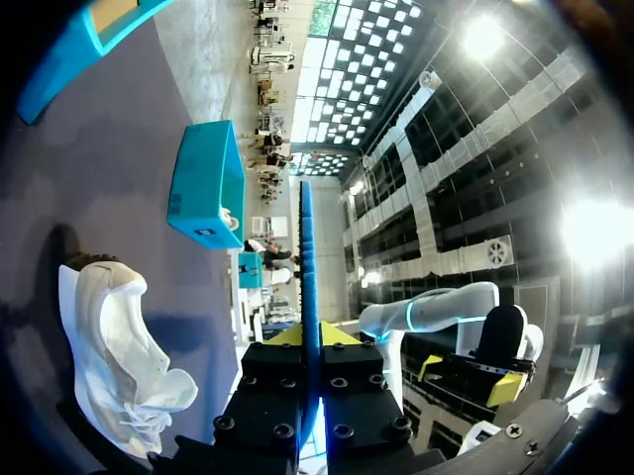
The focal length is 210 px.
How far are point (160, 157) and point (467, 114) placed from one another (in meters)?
5.148

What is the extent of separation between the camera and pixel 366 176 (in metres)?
7.101

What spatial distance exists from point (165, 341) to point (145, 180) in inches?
13.25

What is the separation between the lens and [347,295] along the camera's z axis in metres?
7.361

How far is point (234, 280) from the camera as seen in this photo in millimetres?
1472

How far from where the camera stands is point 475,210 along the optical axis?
3.443 m

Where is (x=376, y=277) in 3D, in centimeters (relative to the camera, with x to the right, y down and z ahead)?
(205.6, 117.1, 669.7)

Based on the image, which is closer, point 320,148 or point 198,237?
point 198,237

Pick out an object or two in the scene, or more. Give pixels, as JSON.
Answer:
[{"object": "shoe", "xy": [114, 346]}, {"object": "insole", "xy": [305, 278]}]

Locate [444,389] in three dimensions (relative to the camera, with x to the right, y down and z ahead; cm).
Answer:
(310.8, 354.0, 337.5)

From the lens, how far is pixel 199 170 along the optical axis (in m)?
0.433

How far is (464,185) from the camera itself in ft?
11.980

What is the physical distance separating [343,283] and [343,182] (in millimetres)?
3771

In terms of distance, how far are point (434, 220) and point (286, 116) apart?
5.852m

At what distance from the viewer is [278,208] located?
7.250m

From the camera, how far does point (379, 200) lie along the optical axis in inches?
253.32

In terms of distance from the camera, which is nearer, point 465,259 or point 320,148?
point 465,259

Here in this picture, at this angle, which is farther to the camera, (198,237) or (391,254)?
(391,254)
